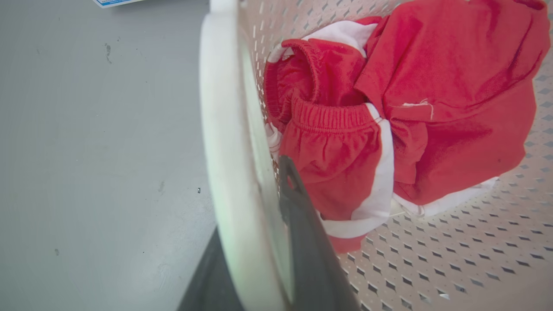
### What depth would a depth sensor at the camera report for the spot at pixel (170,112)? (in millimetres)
approximately 410 millimeters

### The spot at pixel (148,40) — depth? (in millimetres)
approximately 407 millimeters

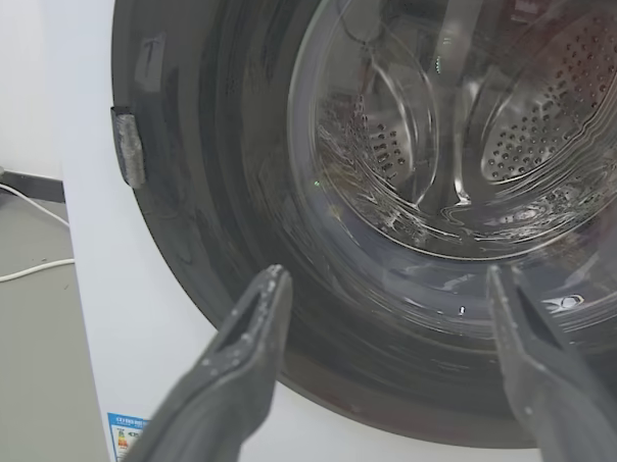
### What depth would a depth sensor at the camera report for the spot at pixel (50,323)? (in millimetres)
approximately 836 millimeters

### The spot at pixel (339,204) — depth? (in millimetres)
approximately 383 millimeters

